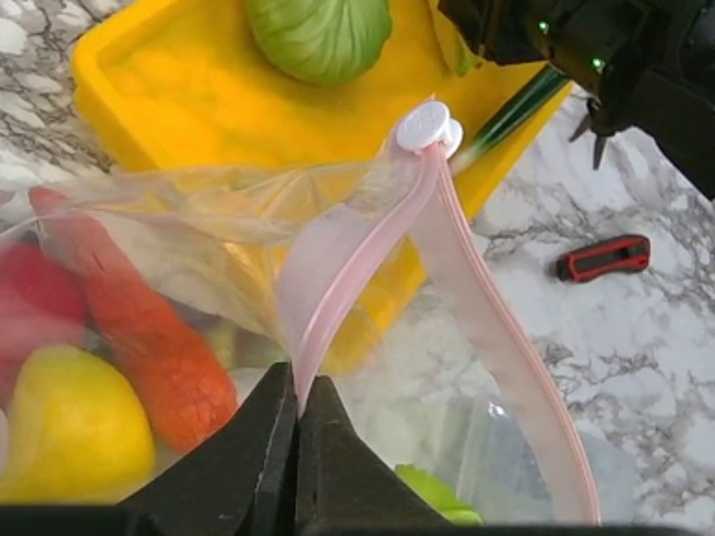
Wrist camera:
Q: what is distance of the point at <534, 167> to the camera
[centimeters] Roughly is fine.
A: 69 cm.
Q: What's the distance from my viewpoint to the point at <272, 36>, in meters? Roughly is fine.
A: 0.47 m.
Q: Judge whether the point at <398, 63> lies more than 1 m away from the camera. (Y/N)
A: N.
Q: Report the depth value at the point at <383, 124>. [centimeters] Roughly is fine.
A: 58 cm.
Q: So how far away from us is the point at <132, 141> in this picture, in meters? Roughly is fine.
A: 0.39 m.
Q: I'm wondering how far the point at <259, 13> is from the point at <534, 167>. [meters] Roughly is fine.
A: 0.33 m.
